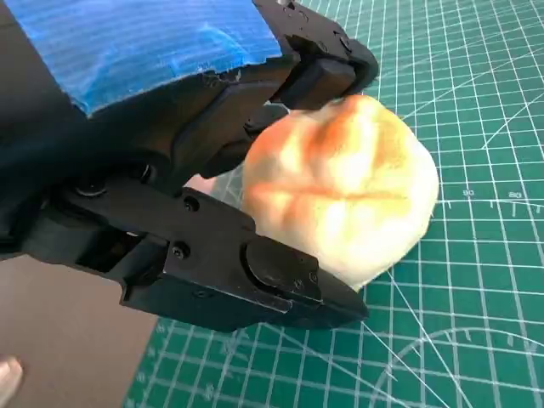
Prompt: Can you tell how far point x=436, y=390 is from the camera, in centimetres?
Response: Estimated at 9.9 centimetres.

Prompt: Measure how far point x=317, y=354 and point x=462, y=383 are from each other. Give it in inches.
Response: I get 1.8 inches.

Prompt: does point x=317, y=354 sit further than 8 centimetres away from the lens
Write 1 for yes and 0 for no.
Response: 1

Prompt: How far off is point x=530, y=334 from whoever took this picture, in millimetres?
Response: It's 100 millimetres away.

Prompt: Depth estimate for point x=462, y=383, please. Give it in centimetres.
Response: Around 9.7 centimetres.

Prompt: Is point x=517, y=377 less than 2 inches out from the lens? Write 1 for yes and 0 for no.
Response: 0

